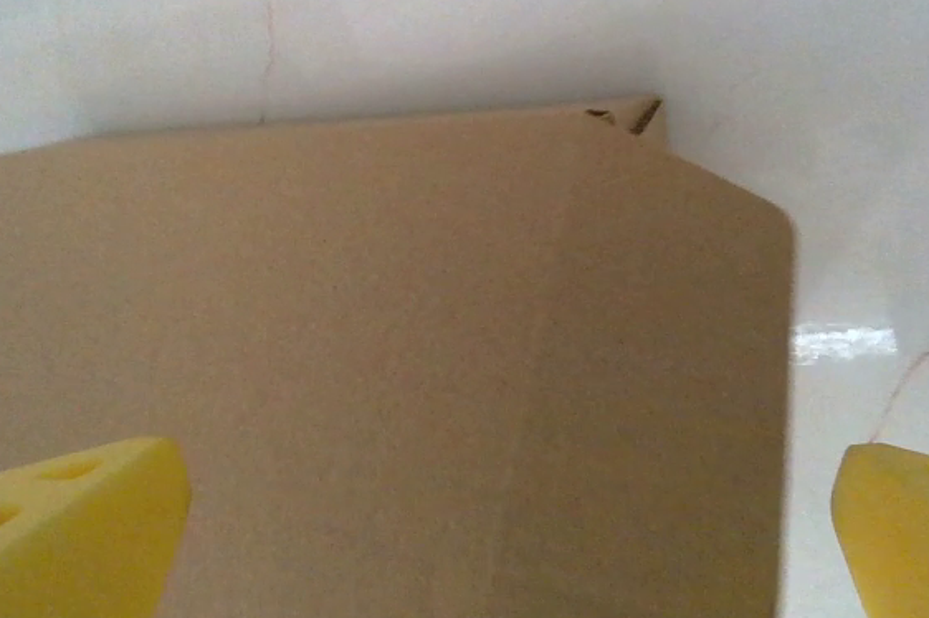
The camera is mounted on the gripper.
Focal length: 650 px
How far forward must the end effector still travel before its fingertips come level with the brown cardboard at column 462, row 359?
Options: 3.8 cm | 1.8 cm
3.8 cm
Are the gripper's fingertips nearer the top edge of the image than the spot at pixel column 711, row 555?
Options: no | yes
yes
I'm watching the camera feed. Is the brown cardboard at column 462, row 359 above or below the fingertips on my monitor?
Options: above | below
above
